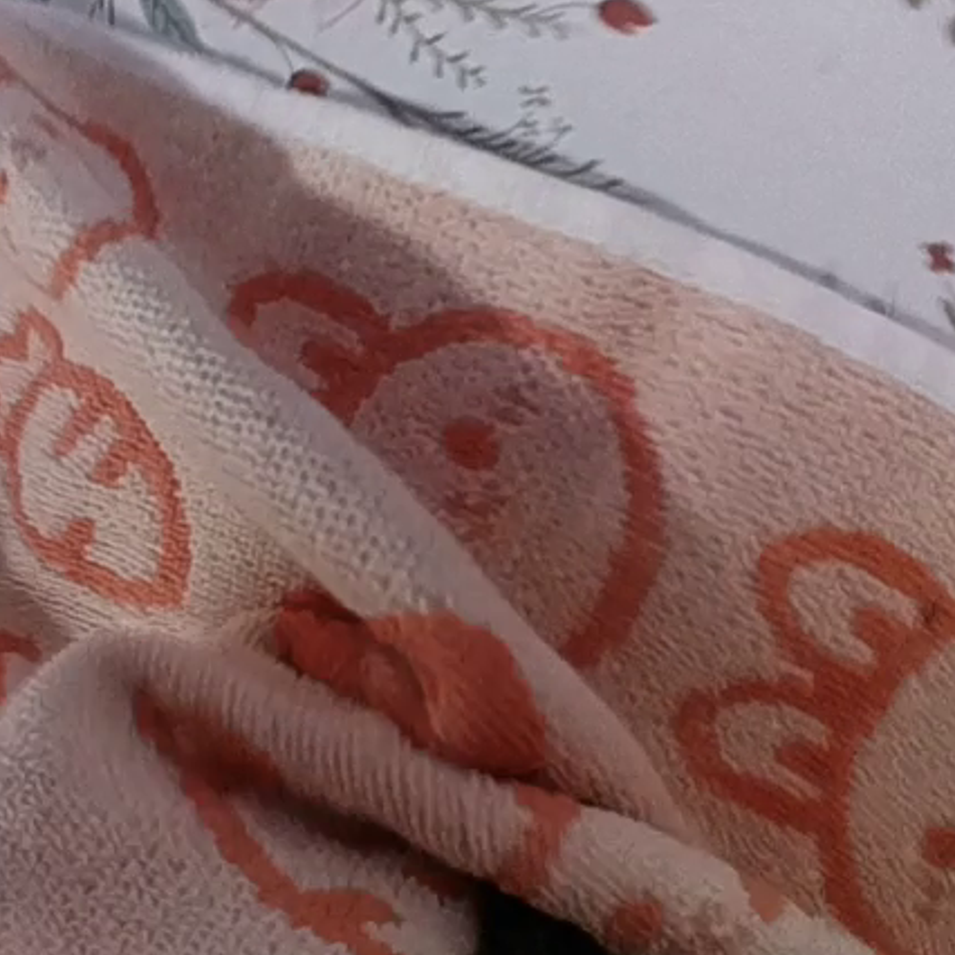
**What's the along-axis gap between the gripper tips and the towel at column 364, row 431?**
2.8 cm

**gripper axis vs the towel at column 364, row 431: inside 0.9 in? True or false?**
False

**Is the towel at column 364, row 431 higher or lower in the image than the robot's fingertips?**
Higher

